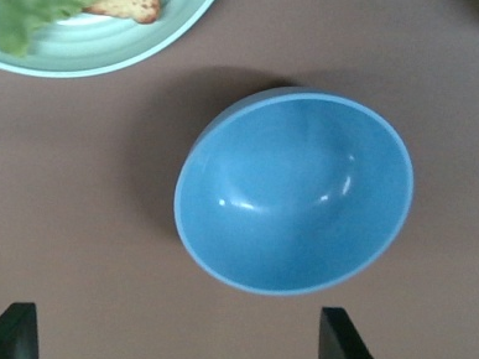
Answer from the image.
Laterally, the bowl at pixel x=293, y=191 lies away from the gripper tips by 65 mm right.
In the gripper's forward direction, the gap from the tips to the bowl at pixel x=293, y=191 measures 152 mm.
